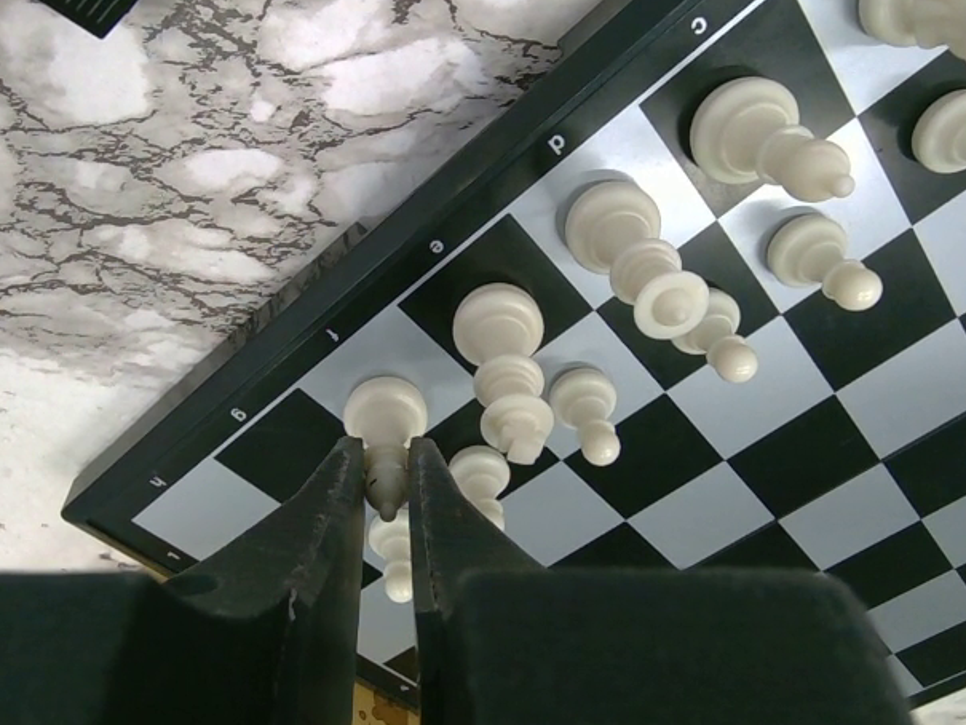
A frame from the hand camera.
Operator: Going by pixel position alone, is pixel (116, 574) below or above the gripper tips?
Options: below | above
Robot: below
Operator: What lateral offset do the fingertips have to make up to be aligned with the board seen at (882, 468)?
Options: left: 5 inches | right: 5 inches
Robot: right: 5 inches
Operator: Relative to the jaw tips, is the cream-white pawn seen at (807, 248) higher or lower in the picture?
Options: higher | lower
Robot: higher
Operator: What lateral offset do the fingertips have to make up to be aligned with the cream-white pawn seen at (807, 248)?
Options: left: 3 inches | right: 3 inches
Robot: right: 3 inches
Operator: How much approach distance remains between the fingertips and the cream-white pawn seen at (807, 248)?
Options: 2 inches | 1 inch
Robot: 1 inch
